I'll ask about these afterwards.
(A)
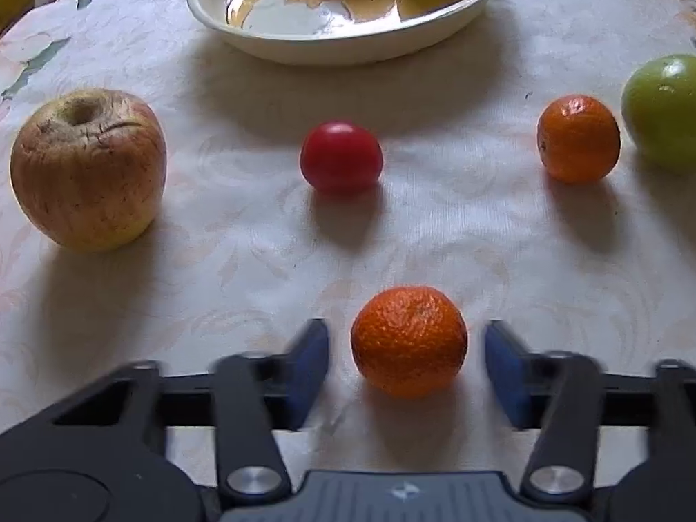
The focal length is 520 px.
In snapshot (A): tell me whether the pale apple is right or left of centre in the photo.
left
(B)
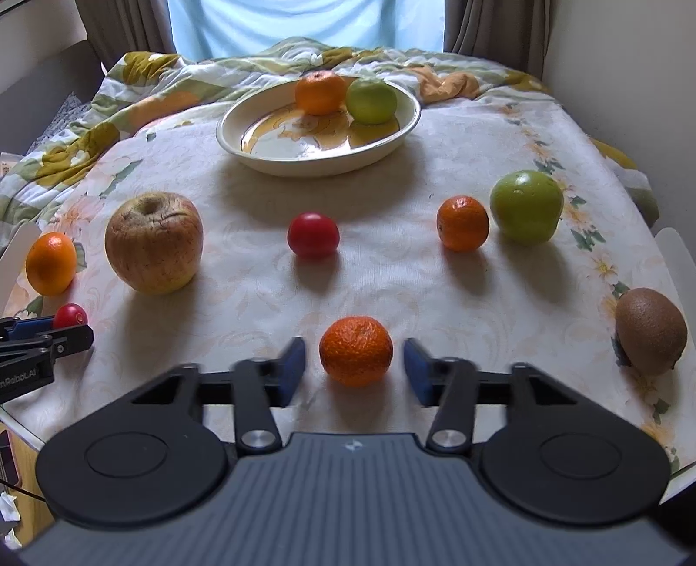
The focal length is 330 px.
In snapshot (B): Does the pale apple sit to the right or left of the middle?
left
